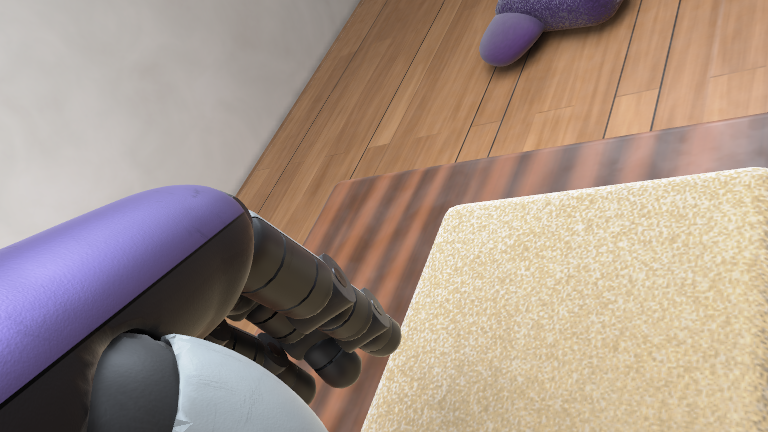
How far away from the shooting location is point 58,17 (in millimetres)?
2460

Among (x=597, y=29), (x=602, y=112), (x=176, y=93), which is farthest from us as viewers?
(x=176, y=93)

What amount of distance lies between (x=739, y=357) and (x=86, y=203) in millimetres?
2584

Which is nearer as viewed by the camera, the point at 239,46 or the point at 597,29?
the point at 597,29

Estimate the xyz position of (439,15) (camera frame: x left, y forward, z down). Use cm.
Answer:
(-26.6, 293.7, -96.2)

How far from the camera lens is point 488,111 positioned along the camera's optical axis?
7.120 feet

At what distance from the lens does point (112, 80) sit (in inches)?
102.46

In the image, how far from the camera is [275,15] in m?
3.274

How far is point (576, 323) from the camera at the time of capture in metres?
0.384

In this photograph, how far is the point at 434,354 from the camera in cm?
43.6

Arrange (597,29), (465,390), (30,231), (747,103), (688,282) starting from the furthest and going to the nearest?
1. (30,231)
2. (597,29)
3. (747,103)
4. (465,390)
5. (688,282)

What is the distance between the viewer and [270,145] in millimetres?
3150

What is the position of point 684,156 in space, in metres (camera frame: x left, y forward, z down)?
(-0.227, 0.463, -0.045)

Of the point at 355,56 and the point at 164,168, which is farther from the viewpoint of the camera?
the point at 355,56

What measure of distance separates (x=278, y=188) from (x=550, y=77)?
1301mm

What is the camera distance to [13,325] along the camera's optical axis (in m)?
0.103

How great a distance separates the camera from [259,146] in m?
3.136

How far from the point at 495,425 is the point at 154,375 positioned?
0.956 ft

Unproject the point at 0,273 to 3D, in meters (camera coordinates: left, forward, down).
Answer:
(0.071, 0.113, 0.011)

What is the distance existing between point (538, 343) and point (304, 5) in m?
3.335

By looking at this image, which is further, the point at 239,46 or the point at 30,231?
the point at 239,46

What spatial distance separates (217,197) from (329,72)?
126.62 inches

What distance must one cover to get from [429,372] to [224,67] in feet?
9.321
